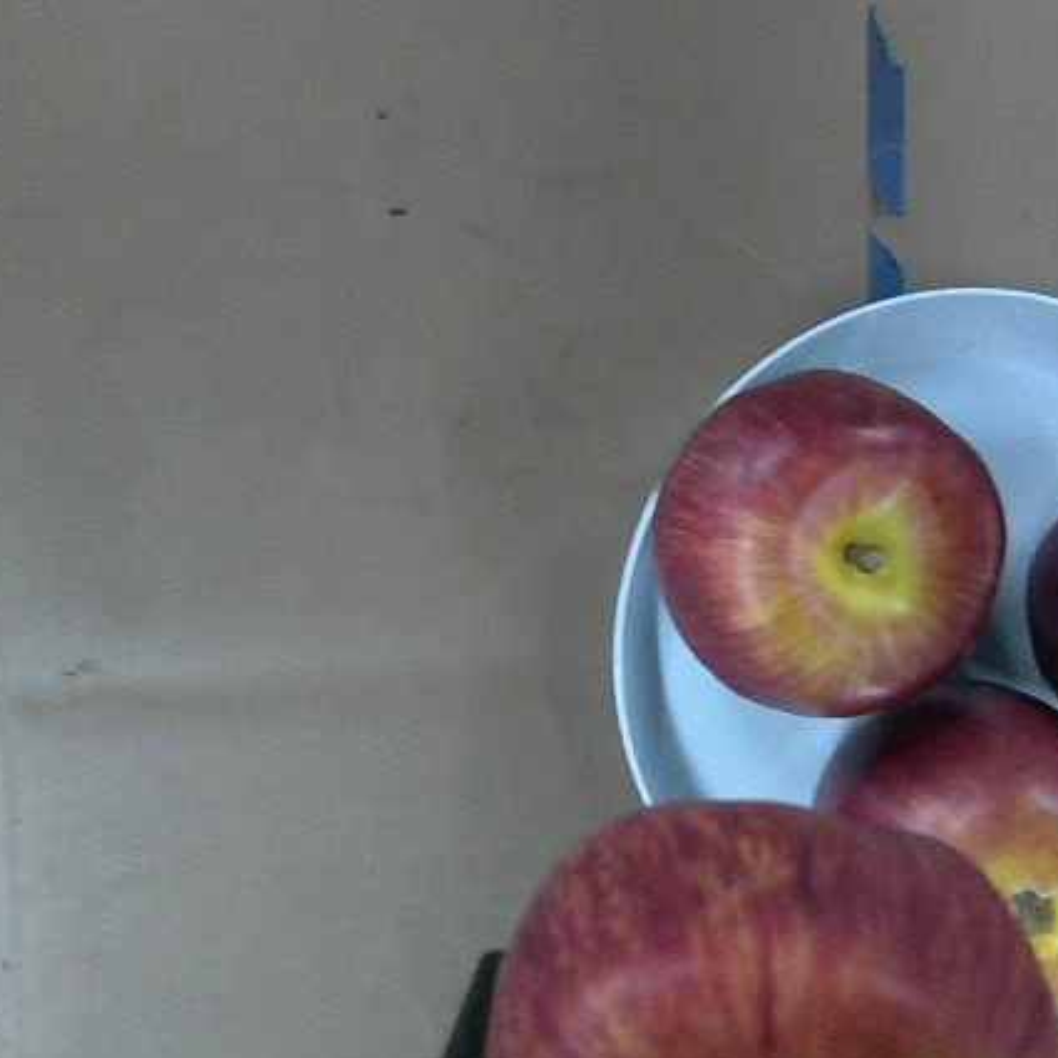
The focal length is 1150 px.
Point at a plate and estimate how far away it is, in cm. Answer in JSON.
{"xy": [1051, 386], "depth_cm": 30.4}
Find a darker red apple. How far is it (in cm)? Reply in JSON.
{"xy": [830, 522], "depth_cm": 23.6}
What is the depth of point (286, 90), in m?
0.28
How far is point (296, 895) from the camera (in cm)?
30.2
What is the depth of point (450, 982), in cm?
30.8
